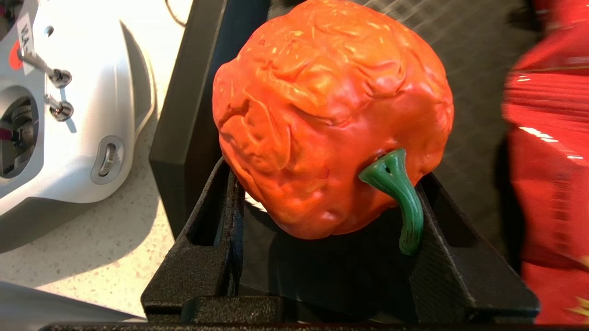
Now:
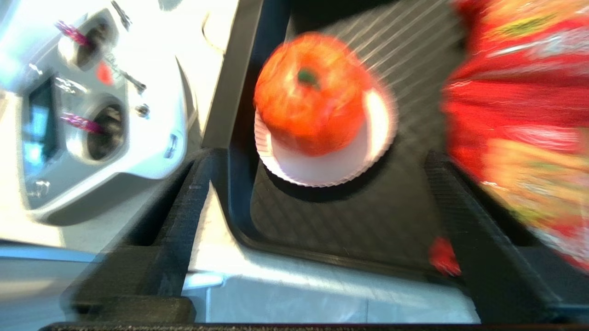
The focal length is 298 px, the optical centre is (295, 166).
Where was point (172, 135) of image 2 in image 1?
[108, 144]
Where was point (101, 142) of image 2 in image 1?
[17, 152]
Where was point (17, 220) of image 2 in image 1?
out of view
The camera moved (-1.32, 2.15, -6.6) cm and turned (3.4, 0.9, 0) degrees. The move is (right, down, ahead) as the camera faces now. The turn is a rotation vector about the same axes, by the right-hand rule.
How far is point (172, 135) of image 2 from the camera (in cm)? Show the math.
Match in image 1: (108, 144)
Lens distortion: small
Without the rotation = (108, 144) rotated by (-3.4, -0.9, 0) degrees = (102, 162)
Shift in x = 102 - 172 = -70 px
Pixels from centre = 102 - 295 = -193 px
Depth = (focal length · move right - pixels from centre · move ahead) / shift = (298 · (-1.32) - (-193) · (-6.6)) / (-70) = (-393.36 - 1273.8) / (-70) = -1667.16 / (-70) = 23.8 cm
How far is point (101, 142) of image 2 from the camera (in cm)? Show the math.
Match in image 1: (17, 152)
Lens distortion: small
Without the rotation = (17, 152) rotated by (-3.4, -0.9, 0) degrees = (8, 170)
Shift in x = 8 - 101 = -93 px
Pixels from centre = 8 - 295 = -287 px
Depth = (focal length · move right - pixels from centre · move ahead) / shift = (298 · (-1.32) - (-287) · (-6.6)) / (-93) = (-393.36 - 1894.2) / (-93) = -2287.56 / (-93) = 24.6 cm
